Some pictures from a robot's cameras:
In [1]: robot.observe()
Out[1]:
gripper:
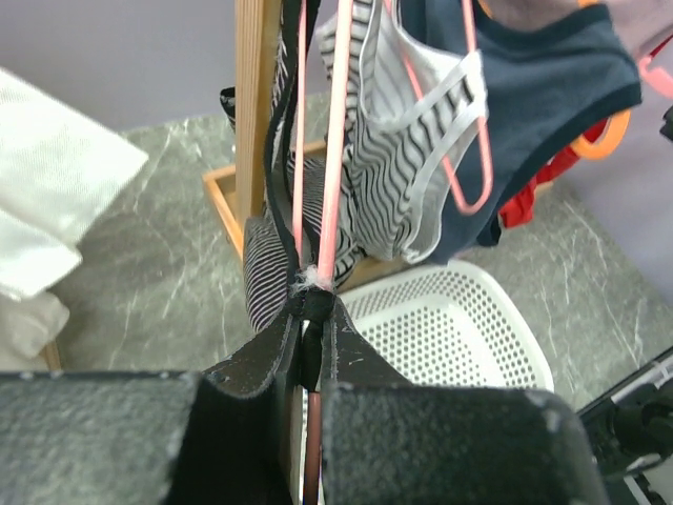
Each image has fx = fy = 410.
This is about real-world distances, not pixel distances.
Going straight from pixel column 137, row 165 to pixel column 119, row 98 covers 473 mm.
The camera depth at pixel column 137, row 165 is 258 mm.
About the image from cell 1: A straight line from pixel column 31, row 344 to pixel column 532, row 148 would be 505 mm long.
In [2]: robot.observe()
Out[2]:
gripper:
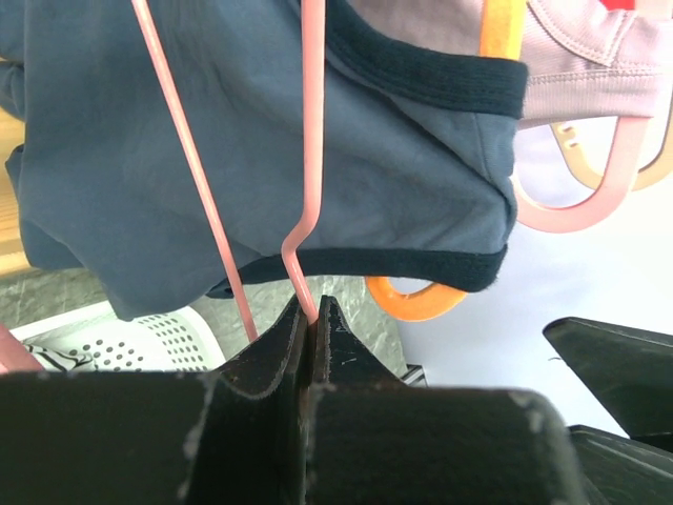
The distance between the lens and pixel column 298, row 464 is 72 mm.
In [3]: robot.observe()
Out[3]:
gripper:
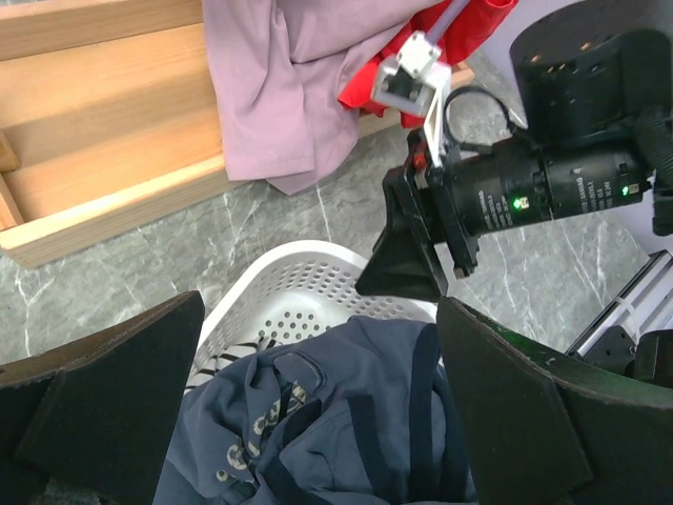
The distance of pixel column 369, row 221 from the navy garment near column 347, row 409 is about 267 mm.
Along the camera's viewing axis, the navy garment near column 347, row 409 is 265 mm out.
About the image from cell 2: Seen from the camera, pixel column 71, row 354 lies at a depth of 382 mm.
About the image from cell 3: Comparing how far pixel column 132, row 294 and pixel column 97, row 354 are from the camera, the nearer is pixel column 97, row 354.
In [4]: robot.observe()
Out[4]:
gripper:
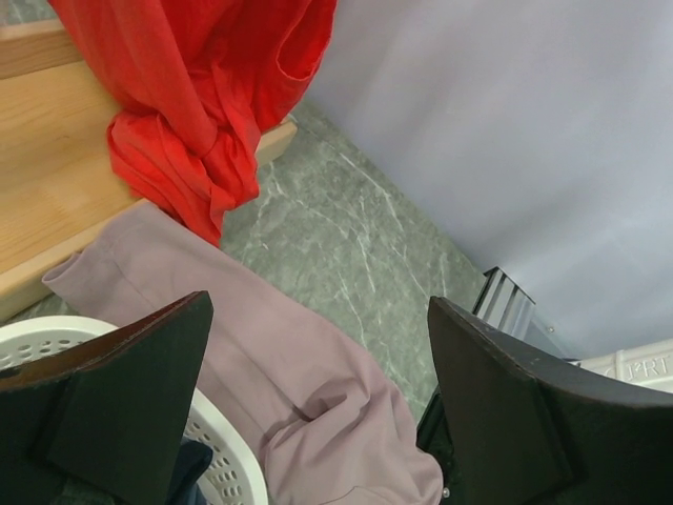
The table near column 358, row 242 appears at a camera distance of 573 mm.
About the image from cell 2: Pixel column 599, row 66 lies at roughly 211 mm from the camera.
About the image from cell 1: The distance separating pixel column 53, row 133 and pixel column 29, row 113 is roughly 14 mm.
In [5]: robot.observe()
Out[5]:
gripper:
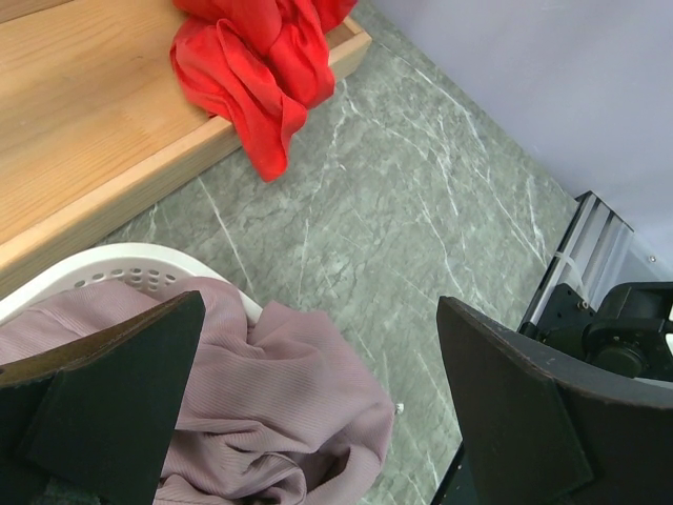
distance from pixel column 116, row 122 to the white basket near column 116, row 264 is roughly 183 mm
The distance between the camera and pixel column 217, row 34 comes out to 354 mm.
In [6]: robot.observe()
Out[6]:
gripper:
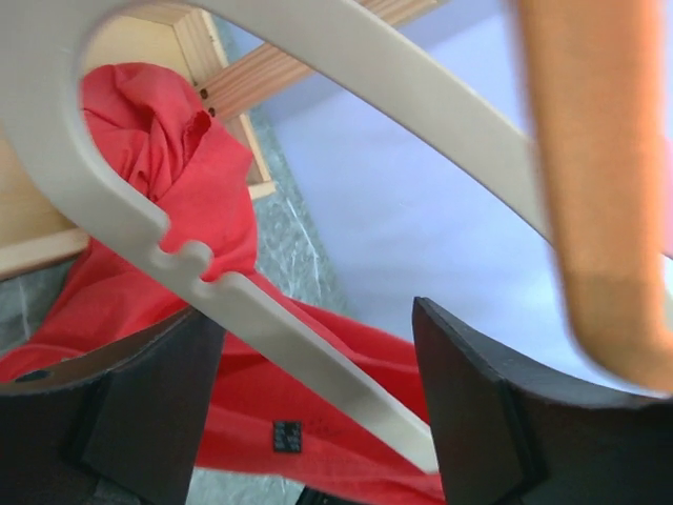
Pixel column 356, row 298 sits 716 mm from the camera.
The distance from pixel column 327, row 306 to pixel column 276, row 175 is 209 mm.
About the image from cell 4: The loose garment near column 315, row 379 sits 434 mm from the camera.
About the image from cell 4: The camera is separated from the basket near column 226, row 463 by 304 mm.
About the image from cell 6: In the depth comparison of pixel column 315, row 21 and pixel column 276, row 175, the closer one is pixel column 315, row 21.
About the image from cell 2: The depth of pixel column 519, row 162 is 562 mm.
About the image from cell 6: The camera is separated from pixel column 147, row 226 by 107 mm.
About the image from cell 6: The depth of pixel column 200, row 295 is 118 mm.
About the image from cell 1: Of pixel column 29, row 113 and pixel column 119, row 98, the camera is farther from pixel column 119, row 98.
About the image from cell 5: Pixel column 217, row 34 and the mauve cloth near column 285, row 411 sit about 317 mm from each other.
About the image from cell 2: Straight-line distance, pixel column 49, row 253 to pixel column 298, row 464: 300 mm.
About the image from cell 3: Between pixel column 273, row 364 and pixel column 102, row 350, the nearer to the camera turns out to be pixel column 102, row 350.
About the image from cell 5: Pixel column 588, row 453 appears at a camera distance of 60 mm.
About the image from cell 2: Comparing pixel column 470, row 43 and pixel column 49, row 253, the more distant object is pixel column 49, row 253.
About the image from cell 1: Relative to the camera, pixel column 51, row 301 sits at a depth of 432 mm.
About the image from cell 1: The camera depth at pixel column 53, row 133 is 226 mm.
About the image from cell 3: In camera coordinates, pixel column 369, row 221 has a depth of 491 mm.
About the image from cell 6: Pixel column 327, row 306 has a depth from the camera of 629 mm.
